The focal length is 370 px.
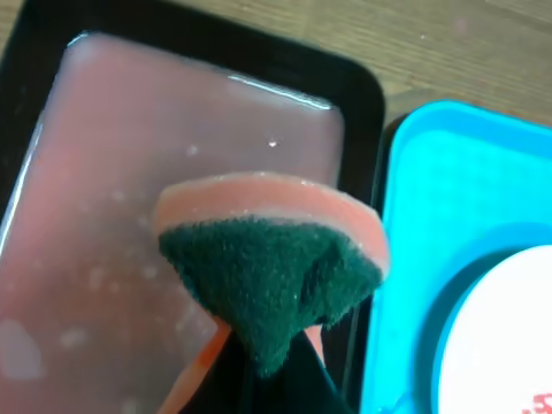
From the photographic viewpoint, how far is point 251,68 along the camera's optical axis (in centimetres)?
22.4

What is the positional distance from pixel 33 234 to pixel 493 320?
0.28 m

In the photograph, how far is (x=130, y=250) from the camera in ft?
0.65

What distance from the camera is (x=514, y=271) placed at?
247mm

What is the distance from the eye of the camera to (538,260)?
0.25m

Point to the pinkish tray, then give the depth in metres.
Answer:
[93,231], 0.196 metres

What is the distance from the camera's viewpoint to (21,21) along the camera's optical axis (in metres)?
0.17

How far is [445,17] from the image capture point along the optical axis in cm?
28.3

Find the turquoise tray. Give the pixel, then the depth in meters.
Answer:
(449, 196), 0.255 meters

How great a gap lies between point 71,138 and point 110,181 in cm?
3.2

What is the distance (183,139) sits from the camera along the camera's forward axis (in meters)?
0.22

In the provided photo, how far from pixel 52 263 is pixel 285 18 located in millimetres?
207

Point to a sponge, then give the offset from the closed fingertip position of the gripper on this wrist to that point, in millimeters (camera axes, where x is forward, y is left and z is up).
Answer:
[270,259], offset (-28, -3, 25)

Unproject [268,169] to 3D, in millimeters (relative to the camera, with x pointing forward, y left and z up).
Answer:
(226, 5, 22)

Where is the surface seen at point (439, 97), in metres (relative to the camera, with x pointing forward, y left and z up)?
(0.269, -0.117, 0.079)

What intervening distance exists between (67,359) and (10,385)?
0.03 metres

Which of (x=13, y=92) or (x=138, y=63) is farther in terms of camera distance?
(x=138, y=63)

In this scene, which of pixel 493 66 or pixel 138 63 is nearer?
pixel 138 63

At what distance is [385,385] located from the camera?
22.2 cm

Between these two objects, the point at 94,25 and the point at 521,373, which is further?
the point at 521,373
